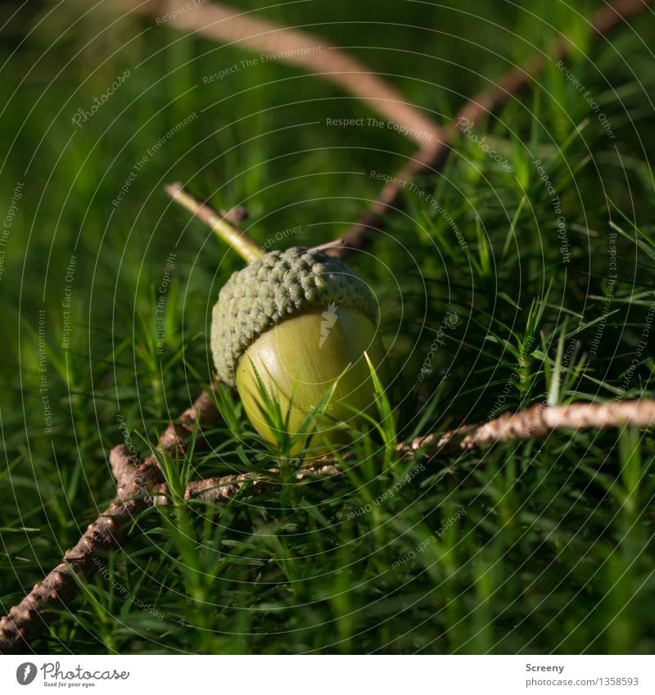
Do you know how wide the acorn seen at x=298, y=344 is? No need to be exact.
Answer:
2 cm
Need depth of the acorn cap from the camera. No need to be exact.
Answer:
12 cm
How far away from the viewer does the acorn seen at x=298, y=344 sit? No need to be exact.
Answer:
11 cm
